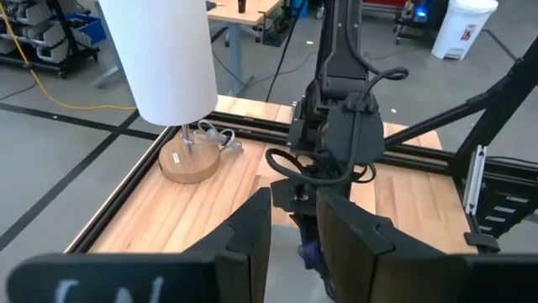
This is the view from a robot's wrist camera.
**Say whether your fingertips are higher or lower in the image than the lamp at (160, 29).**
The fingertips are lower in the image.

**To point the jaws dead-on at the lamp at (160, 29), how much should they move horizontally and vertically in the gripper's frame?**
Correction is 17.3 cm to the left and 9.2 cm up.

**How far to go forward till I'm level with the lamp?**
33.5 cm.

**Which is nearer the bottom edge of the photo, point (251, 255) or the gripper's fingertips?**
Point (251, 255) is nearer the bottom of the photo than the gripper's fingertips.

